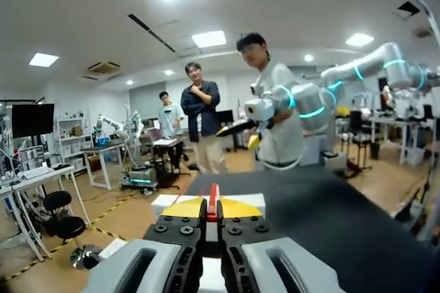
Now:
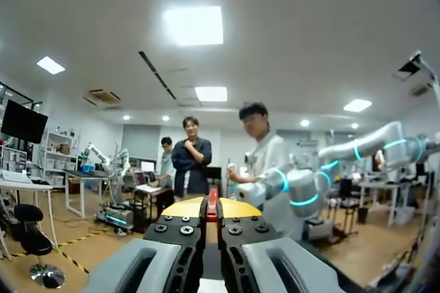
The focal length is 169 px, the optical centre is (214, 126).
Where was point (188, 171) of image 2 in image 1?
[199, 115]
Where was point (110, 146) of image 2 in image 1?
[120, 113]
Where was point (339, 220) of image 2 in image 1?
[353, 154]
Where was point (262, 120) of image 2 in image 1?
[261, 49]
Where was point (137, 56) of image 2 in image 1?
[127, 20]
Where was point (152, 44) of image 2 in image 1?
[138, 4]
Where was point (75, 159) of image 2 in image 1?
[90, 137]
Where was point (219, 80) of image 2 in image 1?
[214, 25]
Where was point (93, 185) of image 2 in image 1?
[112, 156]
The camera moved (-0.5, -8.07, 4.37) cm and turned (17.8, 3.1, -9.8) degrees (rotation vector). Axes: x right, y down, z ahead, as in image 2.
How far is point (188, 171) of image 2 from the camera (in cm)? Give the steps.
Match in image 1: (199, 115)
Lens distortion: small
Corrected for the turn = (199, 115) rotated by (-17.8, -3.1, 9.8) degrees = (187, 165)
Disparity in y = 165 - 171 = -6 px, too small to triangulate
Estimated depth ~ 182.4 cm
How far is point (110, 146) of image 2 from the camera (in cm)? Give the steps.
Match in image 1: (120, 113)
Lens distortion: too large to triangulate
Estimated depth ~ 510.3 cm
